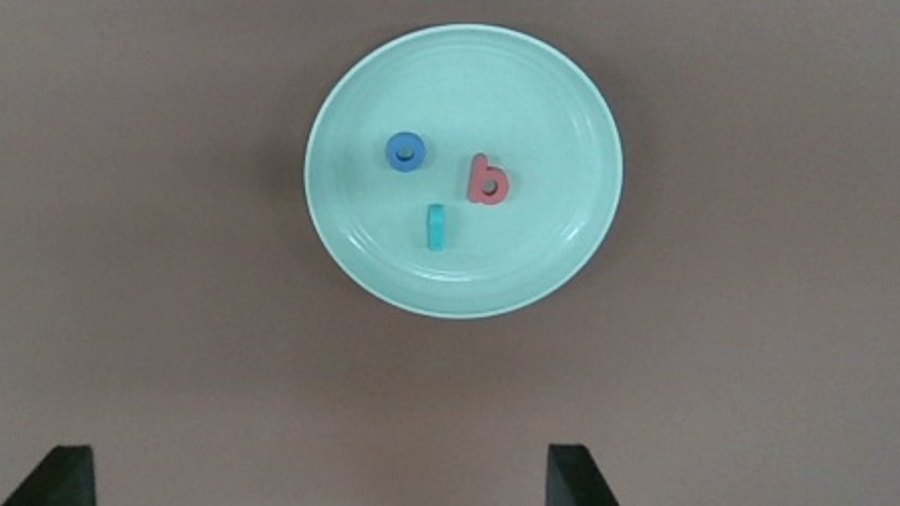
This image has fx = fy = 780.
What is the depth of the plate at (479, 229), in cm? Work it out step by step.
Physical span ≈ 19.5 cm
Opposite edges: (306, 171), (621, 171)
Span in the image = 621 - 306 = 315 px
Depth = focal length * physical span / span in the image = 780 * 19.5 / 315 = 48.3 cm
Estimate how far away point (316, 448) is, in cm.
59.3
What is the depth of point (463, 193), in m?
0.508
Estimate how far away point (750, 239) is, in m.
0.519
